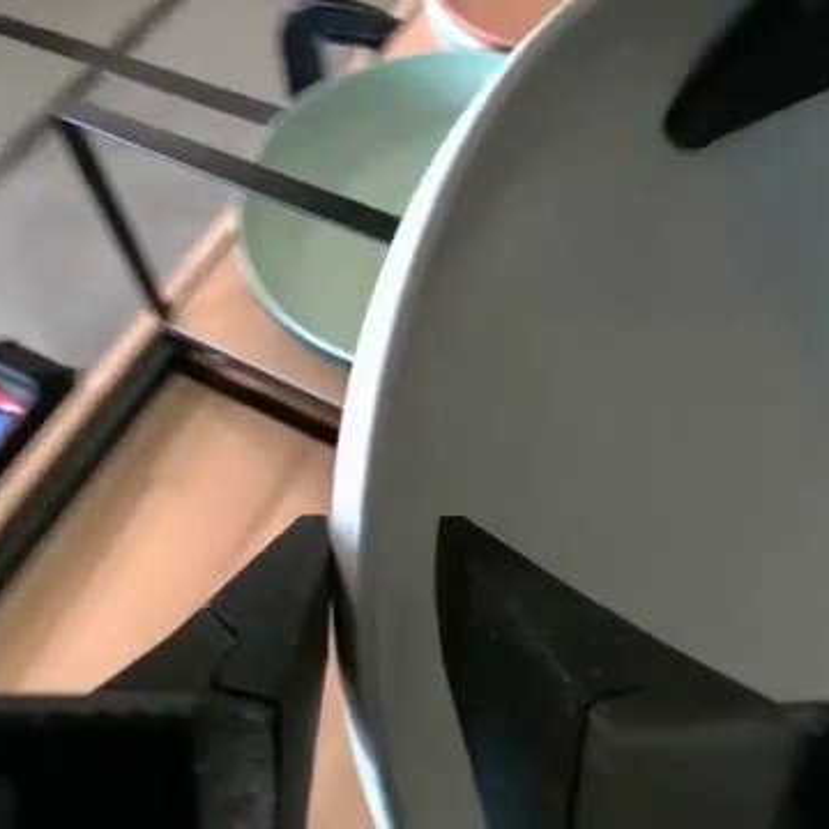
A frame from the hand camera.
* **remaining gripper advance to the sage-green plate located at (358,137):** 311 mm
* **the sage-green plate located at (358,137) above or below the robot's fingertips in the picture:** above
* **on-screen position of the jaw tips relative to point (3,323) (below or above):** below
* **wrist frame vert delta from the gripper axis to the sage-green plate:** 62 mm up
